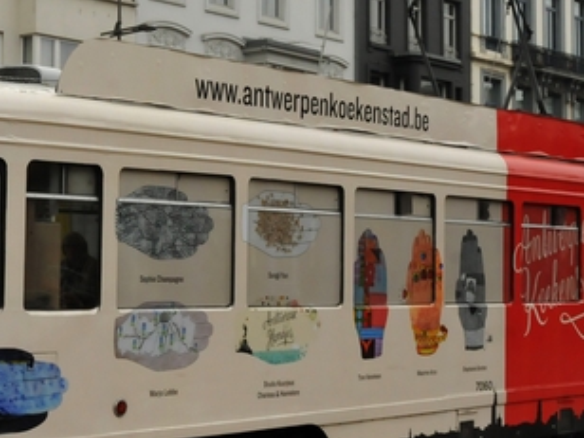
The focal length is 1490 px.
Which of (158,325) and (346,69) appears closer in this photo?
(158,325)

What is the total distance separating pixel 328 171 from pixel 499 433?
3.07 m

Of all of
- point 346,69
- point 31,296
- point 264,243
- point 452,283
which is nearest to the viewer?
point 31,296

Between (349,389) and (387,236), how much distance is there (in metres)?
1.24

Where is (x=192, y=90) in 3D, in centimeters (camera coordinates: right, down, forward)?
(-66, -86, 989)

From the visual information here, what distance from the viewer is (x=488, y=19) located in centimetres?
4426

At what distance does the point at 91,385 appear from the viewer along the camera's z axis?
28.8 ft

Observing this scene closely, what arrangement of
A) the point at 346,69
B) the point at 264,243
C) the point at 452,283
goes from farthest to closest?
1. the point at 346,69
2. the point at 452,283
3. the point at 264,243

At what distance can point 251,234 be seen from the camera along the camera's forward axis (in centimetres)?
1000

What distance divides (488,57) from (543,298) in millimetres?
31425

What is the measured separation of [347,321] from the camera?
35.4 feet

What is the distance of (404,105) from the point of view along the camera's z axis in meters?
11.8

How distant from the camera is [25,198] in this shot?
28.1 ft

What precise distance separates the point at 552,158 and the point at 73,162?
603cm

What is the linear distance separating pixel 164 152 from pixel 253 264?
3.59 feet

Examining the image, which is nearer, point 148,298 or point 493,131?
point 148,298

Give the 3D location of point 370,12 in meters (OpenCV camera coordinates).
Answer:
(2.05, -5.40, 39.02)

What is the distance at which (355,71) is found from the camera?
38261 mm

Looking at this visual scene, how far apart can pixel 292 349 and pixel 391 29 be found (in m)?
30.2

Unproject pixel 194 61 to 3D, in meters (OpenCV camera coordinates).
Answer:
(-0.66, -1.06, 9.98)

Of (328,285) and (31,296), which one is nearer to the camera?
(31,296)

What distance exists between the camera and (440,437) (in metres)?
11.7

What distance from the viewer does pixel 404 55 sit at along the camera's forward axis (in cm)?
3937
